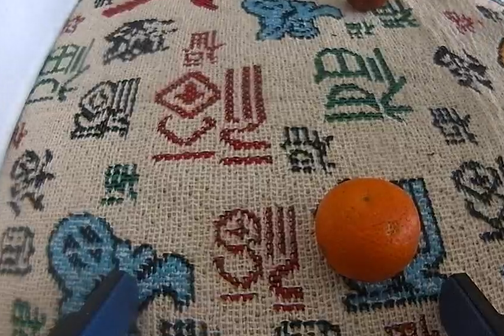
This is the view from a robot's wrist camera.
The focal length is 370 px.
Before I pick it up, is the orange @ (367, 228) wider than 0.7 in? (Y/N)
Y

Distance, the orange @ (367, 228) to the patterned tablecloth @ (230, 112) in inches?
About 3.4 in.

